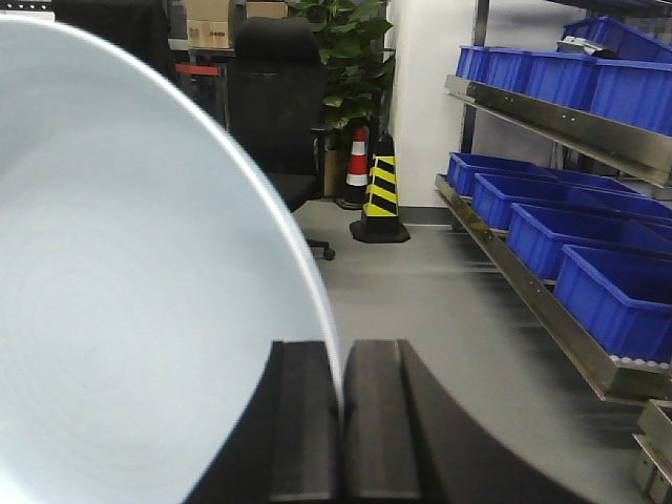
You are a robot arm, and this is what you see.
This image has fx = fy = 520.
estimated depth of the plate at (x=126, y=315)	0.17 m
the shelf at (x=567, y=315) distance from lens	1.50 m
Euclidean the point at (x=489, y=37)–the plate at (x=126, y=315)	2.88 m
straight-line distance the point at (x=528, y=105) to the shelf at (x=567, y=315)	0.73 m
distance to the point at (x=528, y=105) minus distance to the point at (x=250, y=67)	-0.68 m
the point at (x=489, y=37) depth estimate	2.72 m
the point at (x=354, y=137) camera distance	3.31 m
